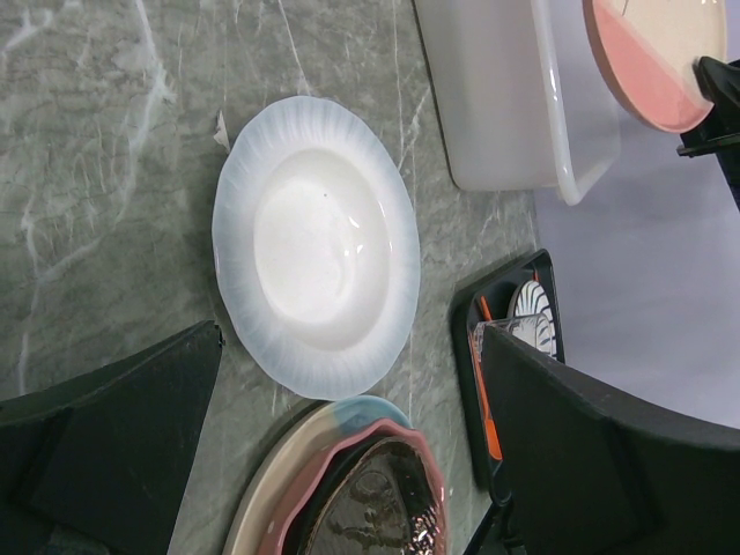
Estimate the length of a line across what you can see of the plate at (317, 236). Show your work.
Physical span ≈ 17.5 cm
Edges: (294, 97), (338, 399)
Span in the image = √((338 − 294)² + (399 − 97)²) = 305 px
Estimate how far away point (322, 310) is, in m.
0.30
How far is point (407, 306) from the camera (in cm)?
33.6
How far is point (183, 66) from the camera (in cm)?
24.0
